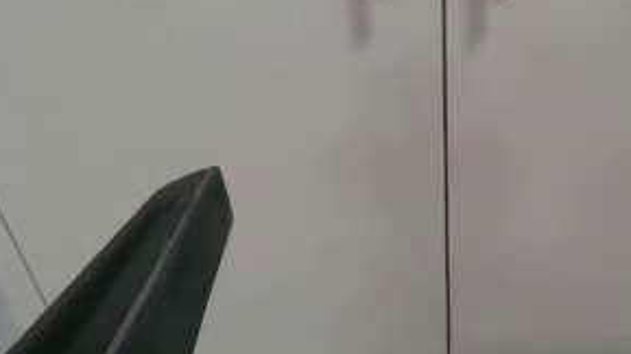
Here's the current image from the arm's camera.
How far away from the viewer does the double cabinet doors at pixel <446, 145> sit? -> About 21.9 inches.
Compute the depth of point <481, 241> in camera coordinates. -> About 23.8 inches.
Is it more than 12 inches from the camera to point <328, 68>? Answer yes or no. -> Yes.
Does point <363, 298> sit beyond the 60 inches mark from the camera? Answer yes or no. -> No.
